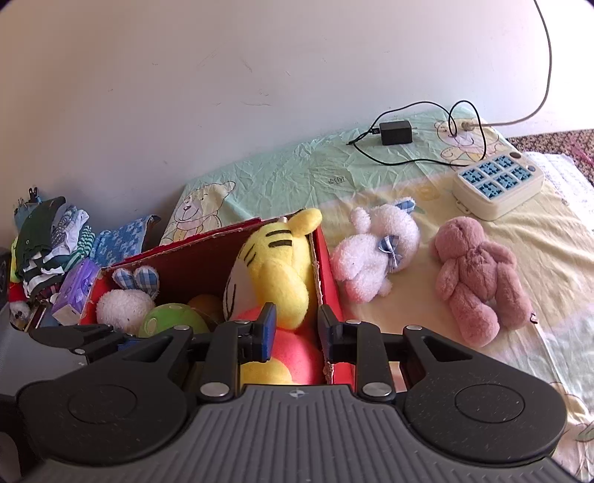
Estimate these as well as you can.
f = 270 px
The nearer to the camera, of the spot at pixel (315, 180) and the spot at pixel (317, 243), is the spot at pixel (317, 243).
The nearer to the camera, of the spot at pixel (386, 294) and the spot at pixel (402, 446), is the spot at pixel (402, 446).
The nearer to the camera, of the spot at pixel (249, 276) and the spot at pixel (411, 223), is the spot at pixel (249, 276).
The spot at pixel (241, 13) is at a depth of 0.42 m.
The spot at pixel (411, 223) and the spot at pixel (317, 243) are 0.13 m apart.
